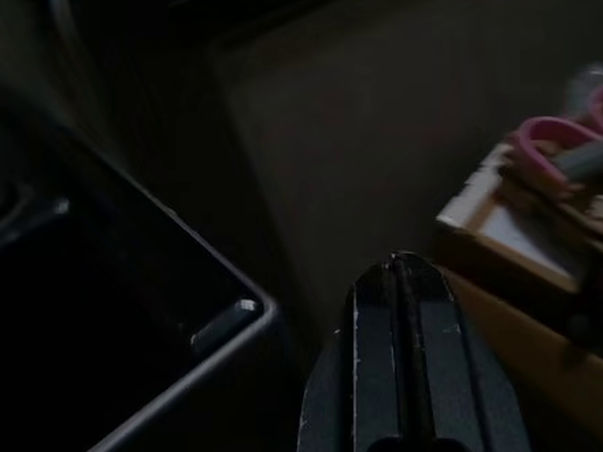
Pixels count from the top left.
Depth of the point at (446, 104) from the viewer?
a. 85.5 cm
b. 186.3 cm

a

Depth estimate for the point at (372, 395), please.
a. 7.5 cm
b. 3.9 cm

a

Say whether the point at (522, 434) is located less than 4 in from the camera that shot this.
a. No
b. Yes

b

